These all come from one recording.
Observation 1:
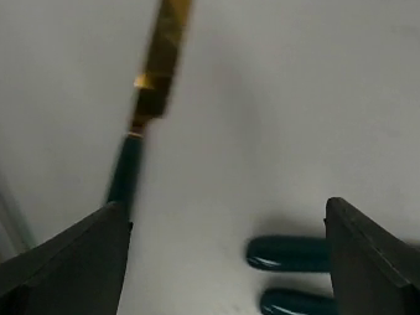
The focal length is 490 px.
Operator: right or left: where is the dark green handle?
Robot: right
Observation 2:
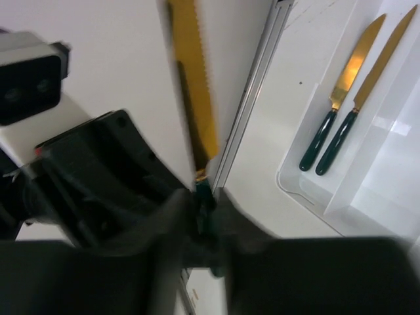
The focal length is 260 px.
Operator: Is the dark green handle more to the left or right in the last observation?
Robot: right
